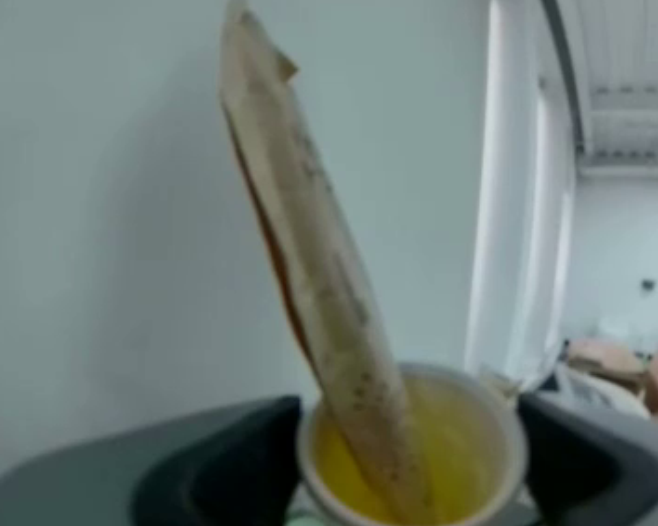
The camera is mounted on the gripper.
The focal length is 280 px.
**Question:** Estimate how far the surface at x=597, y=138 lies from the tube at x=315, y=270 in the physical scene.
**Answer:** 3.930 meters

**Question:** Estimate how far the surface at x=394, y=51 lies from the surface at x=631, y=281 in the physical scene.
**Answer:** 3.826 meters

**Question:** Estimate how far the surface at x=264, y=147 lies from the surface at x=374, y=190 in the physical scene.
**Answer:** 0.534 meters

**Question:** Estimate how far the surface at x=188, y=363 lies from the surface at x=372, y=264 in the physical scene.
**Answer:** 0.391 meters

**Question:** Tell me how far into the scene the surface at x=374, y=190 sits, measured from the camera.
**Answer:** 0.581 meters

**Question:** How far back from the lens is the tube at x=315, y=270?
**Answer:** 0.078 meters

